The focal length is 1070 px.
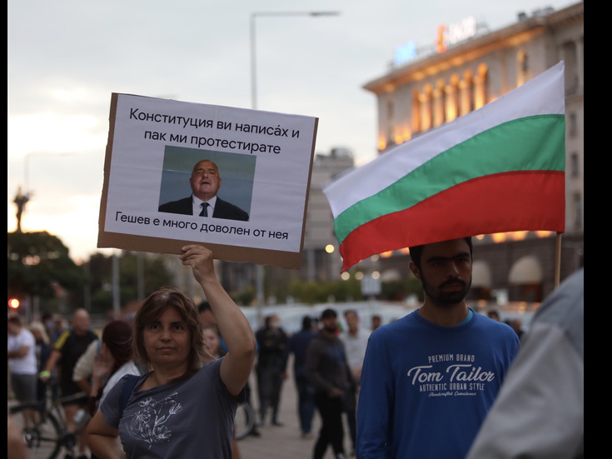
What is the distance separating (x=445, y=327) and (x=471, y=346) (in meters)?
0.13

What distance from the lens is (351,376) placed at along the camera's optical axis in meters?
14.6

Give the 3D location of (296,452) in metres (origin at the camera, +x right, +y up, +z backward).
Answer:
(-0.14, -3.07, -14.75)

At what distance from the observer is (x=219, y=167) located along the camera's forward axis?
438 cm

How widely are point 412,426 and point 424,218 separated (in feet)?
2.74

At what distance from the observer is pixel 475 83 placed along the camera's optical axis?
7937 cm

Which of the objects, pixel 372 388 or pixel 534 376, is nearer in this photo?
pixel 534 376

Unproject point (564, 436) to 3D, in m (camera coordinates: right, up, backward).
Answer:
(0.52, -0.42, -2.16)

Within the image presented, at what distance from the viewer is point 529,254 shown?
73.3 m

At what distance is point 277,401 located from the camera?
1897 cm

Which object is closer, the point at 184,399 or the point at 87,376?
the point at 184,399

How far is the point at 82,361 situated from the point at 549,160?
287 inches

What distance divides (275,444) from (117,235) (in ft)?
39.2

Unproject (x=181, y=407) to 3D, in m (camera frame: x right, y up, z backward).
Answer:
(-0.47, -0.68, -4.07)

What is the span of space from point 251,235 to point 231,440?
82 cm

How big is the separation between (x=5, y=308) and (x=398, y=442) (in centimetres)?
156

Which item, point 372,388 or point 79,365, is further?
point 79,365

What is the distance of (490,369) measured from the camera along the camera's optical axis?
4077 mm

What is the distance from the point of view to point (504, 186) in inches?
169

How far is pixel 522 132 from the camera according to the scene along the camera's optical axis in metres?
4.41

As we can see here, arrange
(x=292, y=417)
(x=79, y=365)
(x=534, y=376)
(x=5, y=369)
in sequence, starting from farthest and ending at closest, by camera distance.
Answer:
1. (x=292, y=417)
2. (x=79, y=365)
3. (x=5, y=369)
4. (x=534, y=376)

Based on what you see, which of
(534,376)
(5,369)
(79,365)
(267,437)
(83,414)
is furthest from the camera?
(267,437)

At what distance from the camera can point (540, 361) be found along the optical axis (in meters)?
2.18
